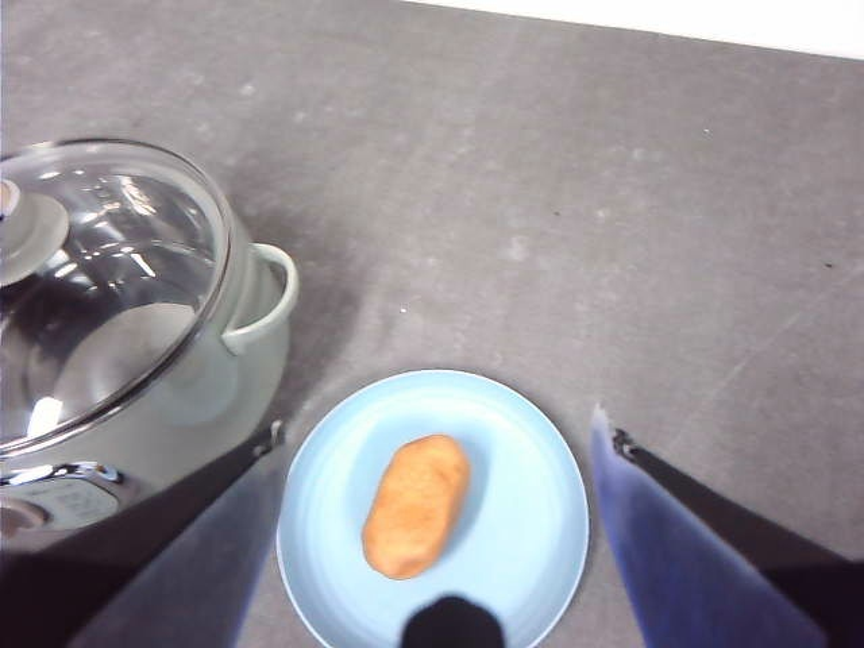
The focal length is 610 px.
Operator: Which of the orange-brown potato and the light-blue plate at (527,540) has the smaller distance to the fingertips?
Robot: orange-brown potato
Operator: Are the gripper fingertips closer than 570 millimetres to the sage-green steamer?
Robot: yes
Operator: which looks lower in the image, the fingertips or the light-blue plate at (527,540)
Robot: the light-blue plate at (527,540)
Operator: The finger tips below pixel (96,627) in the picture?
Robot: no
